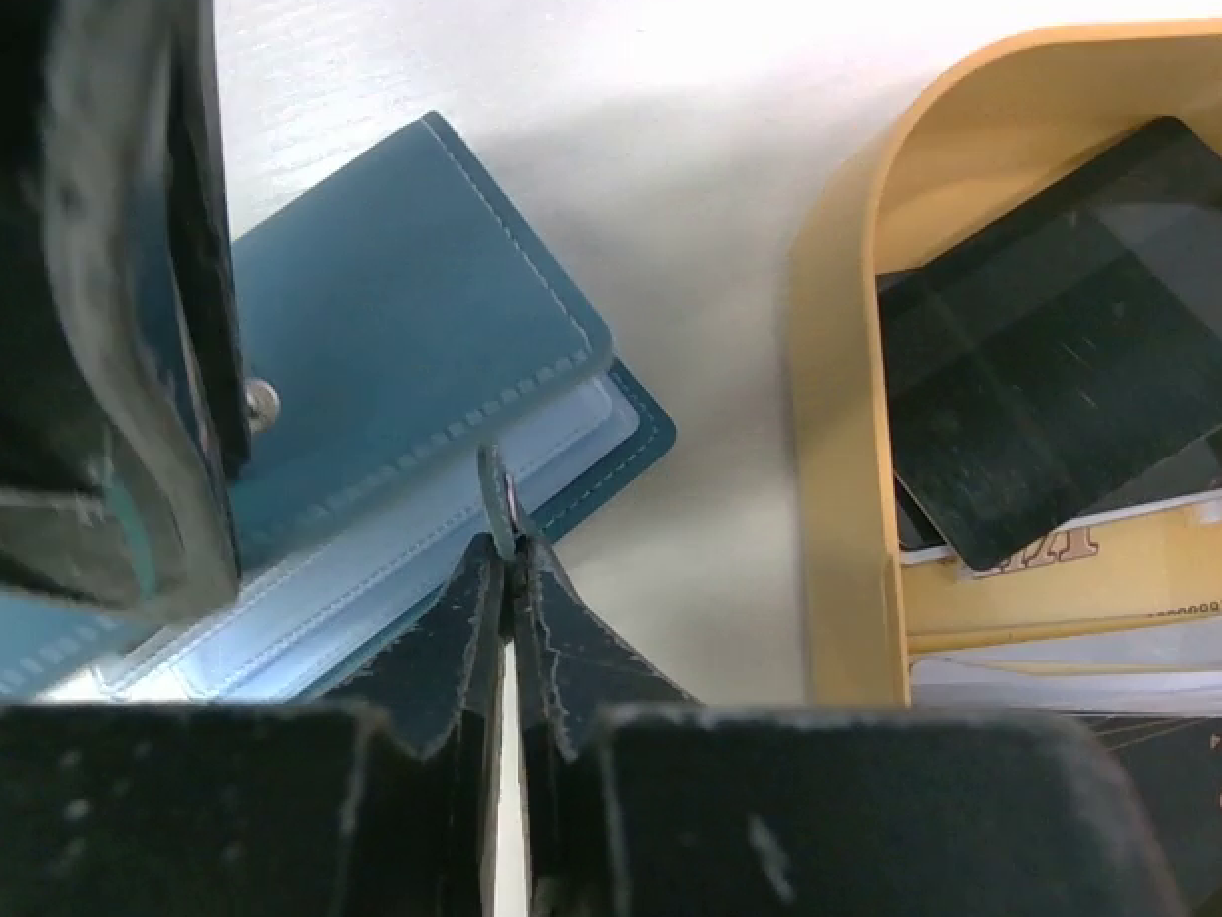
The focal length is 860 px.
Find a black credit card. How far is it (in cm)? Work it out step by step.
Position in the image: (1141, 304)
Edge pixels: (1019, 206), (1175, 454)
Size in the image = sqrt((1175 - 1019)^2 + (454 - 206)^2) = 293 px
True size ≈ 5.4 cm
Distance = focal length * true size / size in the image = 860 * 5.4 / 293 = 15.8 cm
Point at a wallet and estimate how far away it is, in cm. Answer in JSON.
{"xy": [431, 349], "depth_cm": 13.3}
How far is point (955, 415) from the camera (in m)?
0.159
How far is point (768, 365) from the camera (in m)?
0.178
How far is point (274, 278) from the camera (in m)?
0.144
